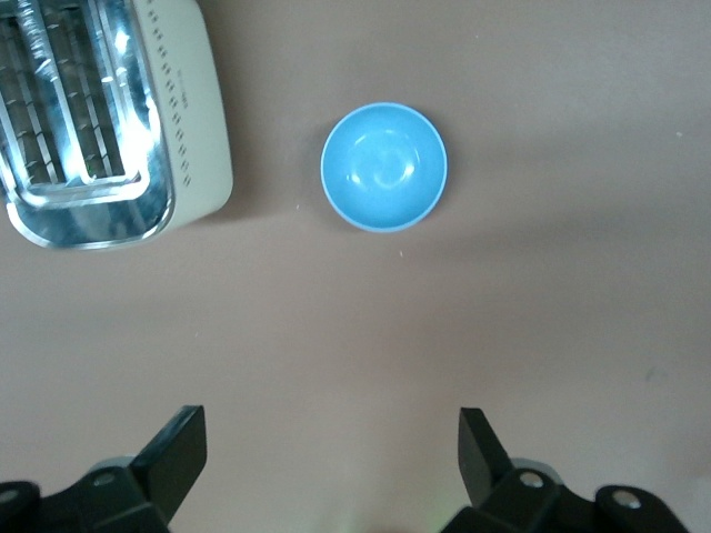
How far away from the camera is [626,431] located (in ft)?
1.970

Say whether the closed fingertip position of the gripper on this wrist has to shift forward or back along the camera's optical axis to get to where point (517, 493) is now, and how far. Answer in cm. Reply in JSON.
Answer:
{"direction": "back", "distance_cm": 6.4}

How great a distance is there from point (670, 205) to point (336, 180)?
1.301 feet

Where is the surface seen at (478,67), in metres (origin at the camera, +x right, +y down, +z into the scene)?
(0.132, -0.225, 0.472)

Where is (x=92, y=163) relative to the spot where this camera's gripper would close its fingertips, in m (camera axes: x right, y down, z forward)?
(-0.218, -0.154, 0.202)

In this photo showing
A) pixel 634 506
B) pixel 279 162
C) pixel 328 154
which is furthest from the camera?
pixel 279 162

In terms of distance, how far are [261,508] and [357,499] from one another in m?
0.152

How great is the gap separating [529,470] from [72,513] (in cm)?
10.9

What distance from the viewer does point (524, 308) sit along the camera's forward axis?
1.811 feet

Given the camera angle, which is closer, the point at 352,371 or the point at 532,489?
the point at 532,489

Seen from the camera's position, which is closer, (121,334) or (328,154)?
(328,154)

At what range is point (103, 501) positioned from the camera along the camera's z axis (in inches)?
3.88

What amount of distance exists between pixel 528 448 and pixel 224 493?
0.464 m

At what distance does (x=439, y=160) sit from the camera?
474 mm

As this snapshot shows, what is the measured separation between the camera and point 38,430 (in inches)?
25.37

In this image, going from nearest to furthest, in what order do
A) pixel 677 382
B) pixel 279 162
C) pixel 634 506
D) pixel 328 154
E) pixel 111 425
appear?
pixel 634 506 → pixel 328 154 → pixel 279 162 → pixel 677 382 → pixel 111 425

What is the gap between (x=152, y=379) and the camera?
0.609 metres

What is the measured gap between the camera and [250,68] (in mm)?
482

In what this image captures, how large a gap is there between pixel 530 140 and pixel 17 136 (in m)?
0.504

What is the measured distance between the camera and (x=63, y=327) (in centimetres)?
59.1

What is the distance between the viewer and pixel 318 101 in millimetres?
491

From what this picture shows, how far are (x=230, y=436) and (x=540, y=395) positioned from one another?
0.447m

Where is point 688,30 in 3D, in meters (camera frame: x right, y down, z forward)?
(0.347, -0.254, 0.452)

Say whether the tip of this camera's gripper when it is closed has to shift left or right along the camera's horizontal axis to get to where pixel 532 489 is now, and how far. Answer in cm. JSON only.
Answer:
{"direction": "right", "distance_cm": 5.1}

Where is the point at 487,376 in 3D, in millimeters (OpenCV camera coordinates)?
(174, 144, 584)

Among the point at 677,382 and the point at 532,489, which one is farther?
the point at 677,382

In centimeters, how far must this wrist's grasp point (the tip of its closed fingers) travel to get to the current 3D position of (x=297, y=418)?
48.3
